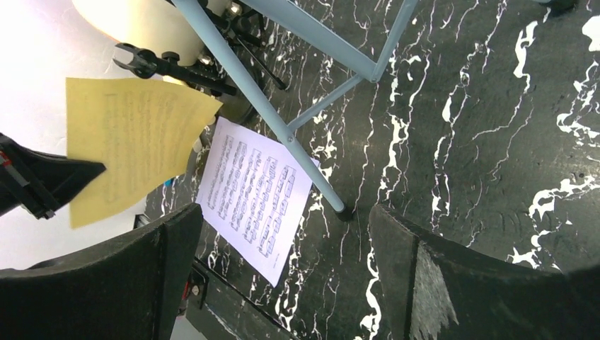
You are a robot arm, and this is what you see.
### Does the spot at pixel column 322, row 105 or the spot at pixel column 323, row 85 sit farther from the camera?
the spot at pixel column 323, row 85

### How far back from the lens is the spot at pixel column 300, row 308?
approx. 442 mm

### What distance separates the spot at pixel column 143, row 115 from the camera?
approx. 440 mm

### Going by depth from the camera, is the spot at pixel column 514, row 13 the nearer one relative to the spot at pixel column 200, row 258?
yes

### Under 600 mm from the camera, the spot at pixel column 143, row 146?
yes

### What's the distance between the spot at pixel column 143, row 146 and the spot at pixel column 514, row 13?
approx. 494 mm

